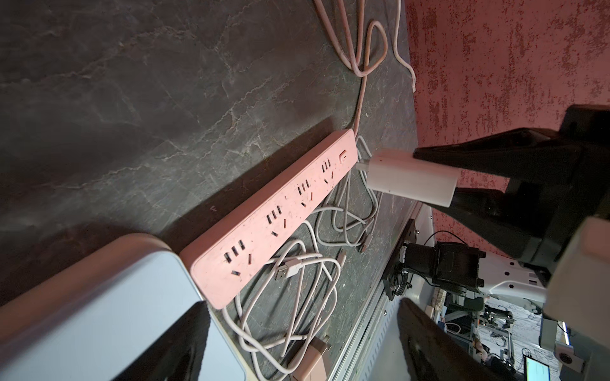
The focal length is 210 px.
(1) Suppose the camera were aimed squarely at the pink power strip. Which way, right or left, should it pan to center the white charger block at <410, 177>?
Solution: Right.
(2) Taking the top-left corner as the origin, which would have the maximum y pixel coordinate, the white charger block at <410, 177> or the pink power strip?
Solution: The pink power strip.
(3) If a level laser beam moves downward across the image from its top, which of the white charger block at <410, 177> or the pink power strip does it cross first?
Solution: The white charger block.
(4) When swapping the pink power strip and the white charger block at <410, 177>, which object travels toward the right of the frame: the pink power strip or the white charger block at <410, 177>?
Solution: The pink power strip.
